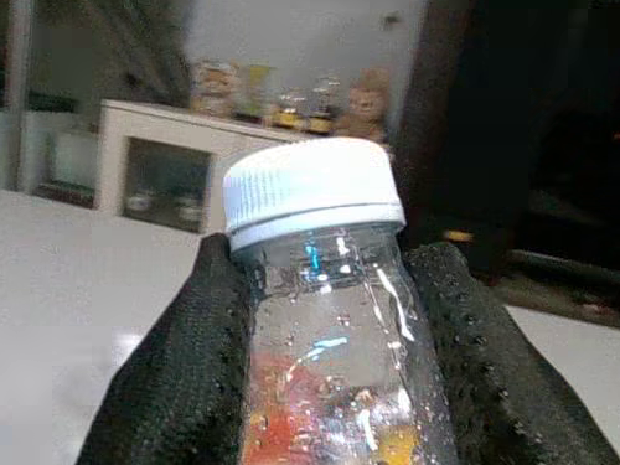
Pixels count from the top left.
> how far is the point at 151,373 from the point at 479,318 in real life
approx. 5 centimeters
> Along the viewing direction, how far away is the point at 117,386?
approx. 6 centimeters
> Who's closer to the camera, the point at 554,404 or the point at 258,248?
the point at 554,404
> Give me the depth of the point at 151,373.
approx. 6 centimeters
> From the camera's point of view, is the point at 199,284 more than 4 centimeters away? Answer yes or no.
yes
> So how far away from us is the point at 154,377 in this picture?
approx. 6 centimeters
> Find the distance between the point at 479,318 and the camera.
approx. 8 centimeters
